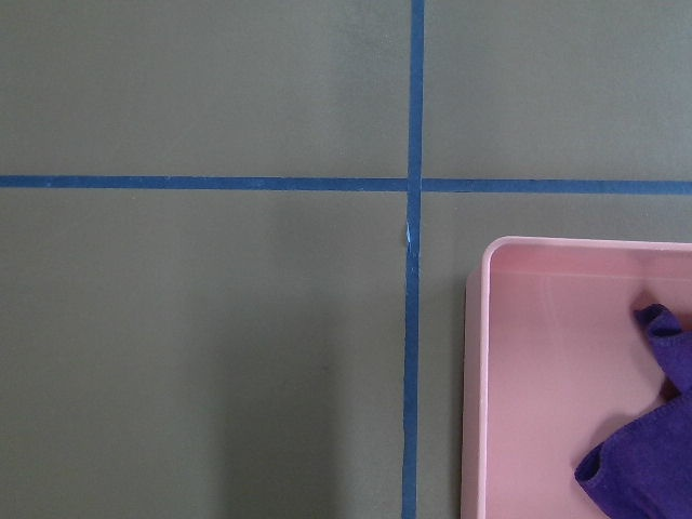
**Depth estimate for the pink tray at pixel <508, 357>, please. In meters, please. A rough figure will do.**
0.36 meters

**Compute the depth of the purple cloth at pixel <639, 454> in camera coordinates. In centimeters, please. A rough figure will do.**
34 centimeters

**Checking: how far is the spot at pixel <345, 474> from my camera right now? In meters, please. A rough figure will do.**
0.36 meters

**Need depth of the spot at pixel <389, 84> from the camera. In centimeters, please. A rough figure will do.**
39 centimeters

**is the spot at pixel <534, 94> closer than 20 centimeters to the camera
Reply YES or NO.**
NO

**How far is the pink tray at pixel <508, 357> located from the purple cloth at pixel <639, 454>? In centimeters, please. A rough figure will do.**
10 centimeters

